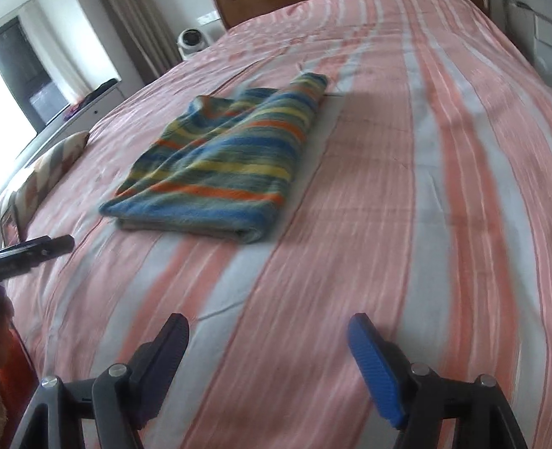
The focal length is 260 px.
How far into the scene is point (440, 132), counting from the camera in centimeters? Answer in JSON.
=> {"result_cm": 19.4}
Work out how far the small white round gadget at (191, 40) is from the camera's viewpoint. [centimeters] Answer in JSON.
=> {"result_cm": 167.5}
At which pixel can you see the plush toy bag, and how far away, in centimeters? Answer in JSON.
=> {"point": null, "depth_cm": null}
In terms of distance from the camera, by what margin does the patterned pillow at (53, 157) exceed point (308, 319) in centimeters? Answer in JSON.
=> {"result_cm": 36.3}
